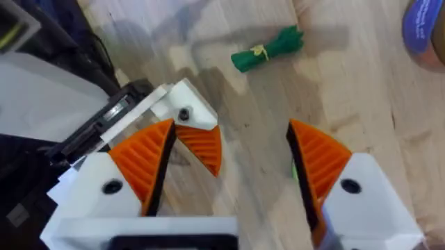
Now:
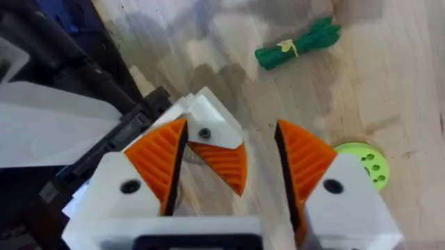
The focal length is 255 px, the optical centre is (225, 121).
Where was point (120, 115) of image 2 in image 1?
[108, 97]
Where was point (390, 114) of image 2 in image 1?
[350, 112]
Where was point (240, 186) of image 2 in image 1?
[215, 167]
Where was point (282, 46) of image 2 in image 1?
[254, 50]
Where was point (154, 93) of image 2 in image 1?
[139, 80]
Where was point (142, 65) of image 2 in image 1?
[127, 68]
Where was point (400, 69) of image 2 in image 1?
[356, 72]
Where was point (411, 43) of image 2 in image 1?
[363, 50]
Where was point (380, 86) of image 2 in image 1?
[340, 87]
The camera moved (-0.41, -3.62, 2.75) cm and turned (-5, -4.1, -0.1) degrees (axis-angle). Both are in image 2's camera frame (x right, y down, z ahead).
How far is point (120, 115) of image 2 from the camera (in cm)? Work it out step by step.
Match in image 1: (108, 97)
Lens distortion: small
Without the rotation = (108, 97) rotated by (5, 4.1, 0.1) degrees = (128, 75)
Shift in y = 75 - 115 = -40 px
Pixels from centre = 75 - 121 = -46 px
Depth = (focal length * move down - pixels from centre * move ahead) / shift = (255 * (-3.62) - (-46) * 2.75) / (-40) = (-923.1 - (-126.5)) / (-40) = -796.6 / (-40) = 19.9 cm
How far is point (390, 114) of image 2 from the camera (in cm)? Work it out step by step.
Match in image 1: (350, 112)
Lens distortion: small
Without the rotation = (350, 112) rotated by (5, 4.1, 0.1) degrees = (375, 89)
Shift in y = 89 - 114 = -25 px
Pixels from centre = 89 - 121 = -32 px
Depth = (focal length * move down - pixels from centre * move ahead) / shift = (255 * (-3.62) - (-32) * 2.75) / (-25) = (-923.1 - (-88)) / (-25) = -835.1 / (-25) = 33.4 cm
